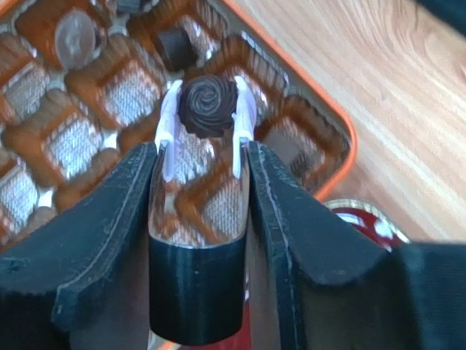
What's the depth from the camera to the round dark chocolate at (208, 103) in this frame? 135 mm
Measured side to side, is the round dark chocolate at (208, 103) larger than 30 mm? no
